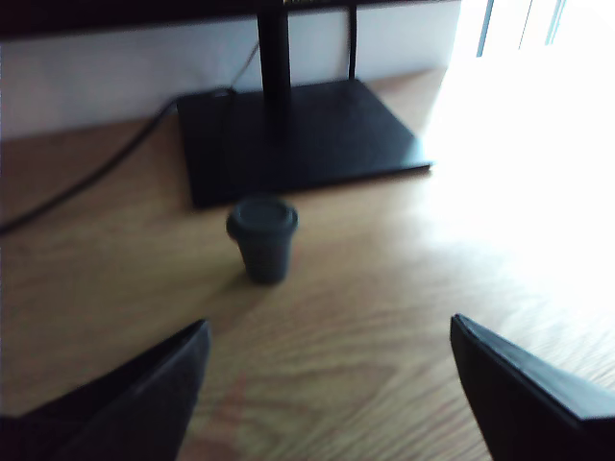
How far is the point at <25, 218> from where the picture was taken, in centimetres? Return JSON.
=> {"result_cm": 29.1}
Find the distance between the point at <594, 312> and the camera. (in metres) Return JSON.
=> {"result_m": 0.214}
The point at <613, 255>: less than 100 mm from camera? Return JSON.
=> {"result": false}
